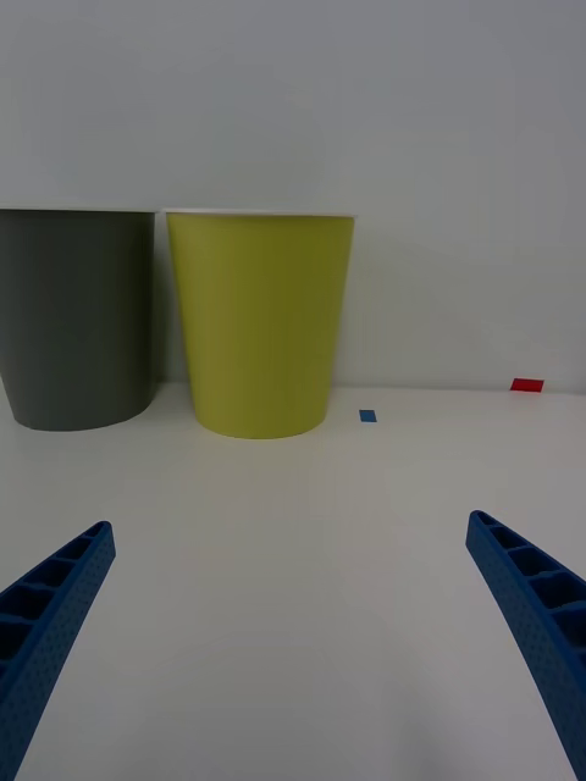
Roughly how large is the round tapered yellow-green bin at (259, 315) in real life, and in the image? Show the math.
True size ~ 22.6 cm
Edge pixels: (253, 437), (260, 213)
Apparent size = sqrt((260 - 253)**2 + (437 - 213)**2) = 224 px
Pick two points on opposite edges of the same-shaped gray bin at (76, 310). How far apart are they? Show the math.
True size ~ 22.6 cm
Edge pixels: (76, 211), (76, 428)
Apparent size = 428 - 211 = 217 px
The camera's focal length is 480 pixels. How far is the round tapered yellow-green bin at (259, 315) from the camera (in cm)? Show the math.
Depth = focal length * true size / apparent size = 480 * 22.6 / 224 = 48.4 cm
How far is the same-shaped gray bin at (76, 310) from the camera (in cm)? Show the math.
Depth = focal length * true size / apparent size = 480 * 22.6 / 217 = 50.0 cm
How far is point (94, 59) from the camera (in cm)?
53.4
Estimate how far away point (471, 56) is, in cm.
53.4
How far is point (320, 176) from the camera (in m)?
0.58
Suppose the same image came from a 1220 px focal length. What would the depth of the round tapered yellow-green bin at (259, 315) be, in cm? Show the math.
Depth = focal length * true size / apparent size = 1220 * 22.6 / 224 = 123.1 cm
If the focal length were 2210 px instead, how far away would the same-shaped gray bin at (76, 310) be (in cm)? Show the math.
Depth = focal length * true size / apparent size = 2210 * 22.6 / 217 = 230.2 cm
